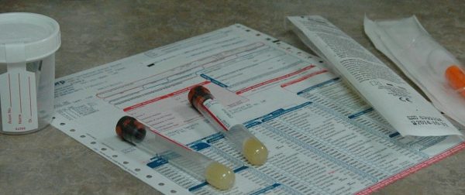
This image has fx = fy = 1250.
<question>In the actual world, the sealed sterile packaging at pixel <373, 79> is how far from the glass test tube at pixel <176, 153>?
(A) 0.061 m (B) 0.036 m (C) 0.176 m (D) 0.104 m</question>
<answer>(C)</answer>
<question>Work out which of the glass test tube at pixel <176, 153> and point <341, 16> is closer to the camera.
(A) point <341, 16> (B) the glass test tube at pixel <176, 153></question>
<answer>(B)</answer>
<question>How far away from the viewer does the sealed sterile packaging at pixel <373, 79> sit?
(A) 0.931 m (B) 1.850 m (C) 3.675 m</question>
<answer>(A)</answer>
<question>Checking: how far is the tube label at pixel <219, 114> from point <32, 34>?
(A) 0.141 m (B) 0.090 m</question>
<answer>(A)</answer>
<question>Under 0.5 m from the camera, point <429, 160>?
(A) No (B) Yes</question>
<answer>(A)</answer>
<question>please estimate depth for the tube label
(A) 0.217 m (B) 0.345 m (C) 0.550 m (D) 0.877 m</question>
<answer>(D)</answer>
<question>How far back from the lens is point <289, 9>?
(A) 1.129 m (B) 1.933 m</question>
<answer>(A)</answer>
